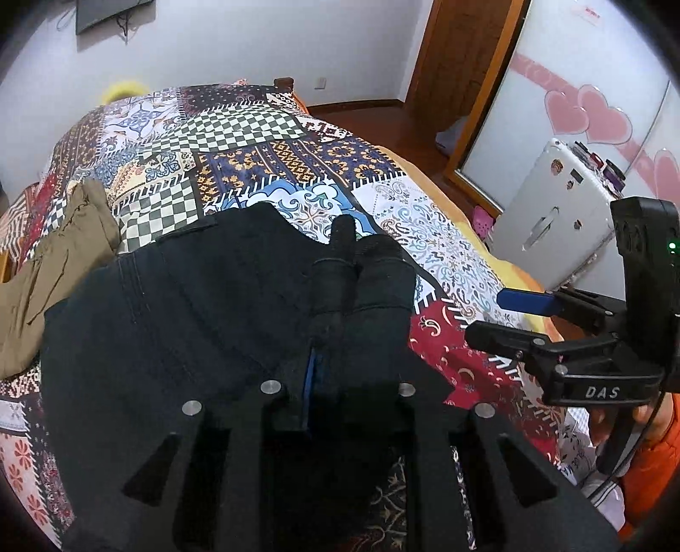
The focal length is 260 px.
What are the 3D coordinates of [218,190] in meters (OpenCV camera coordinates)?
(-0.148, -0.101, 0.280)

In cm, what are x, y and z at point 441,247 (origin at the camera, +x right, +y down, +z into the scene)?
(11.3, -3.0, 28.1)

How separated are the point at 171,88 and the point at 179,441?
801 millimetres

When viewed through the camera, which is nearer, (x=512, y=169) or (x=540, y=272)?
(x=540, y=272)

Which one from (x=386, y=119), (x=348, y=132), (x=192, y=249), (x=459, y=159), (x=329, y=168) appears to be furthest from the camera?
(x=386, y=119)

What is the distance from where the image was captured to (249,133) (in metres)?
0.370

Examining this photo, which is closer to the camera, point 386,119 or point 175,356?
point 175,356

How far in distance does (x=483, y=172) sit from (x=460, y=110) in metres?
0.803

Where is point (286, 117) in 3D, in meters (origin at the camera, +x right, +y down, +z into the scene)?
(-0.103, -0.292, 0.418)

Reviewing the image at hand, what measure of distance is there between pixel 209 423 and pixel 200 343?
0.257ft

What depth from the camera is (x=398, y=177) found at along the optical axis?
350mm

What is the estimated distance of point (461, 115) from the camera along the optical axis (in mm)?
1575

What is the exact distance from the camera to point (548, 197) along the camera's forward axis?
26.70 inches

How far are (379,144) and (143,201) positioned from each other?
5.046ft

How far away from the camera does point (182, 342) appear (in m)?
0.125

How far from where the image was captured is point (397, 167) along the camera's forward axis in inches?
14.29

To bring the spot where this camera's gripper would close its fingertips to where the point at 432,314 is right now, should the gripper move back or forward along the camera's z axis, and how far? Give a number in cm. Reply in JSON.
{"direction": "forward", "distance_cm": 9.1}

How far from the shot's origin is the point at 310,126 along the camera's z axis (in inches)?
16.39

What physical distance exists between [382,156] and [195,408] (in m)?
0.392

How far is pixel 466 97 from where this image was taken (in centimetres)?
145.2

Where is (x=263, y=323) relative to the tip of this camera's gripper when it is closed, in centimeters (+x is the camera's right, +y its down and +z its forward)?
(-4.5, -0.7, 1.2)

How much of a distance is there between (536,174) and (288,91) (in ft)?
2.807

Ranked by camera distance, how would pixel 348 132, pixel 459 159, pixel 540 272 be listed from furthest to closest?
1. pixel 459 159
2. pixel 540 272
3. pixel 348 132

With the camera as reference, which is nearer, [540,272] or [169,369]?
[169,369]

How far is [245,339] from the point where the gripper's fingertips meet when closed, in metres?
0.053

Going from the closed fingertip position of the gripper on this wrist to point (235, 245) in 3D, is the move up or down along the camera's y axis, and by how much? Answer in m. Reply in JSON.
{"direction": "up", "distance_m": 0.055}

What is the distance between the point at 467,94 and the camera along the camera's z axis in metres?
1.429
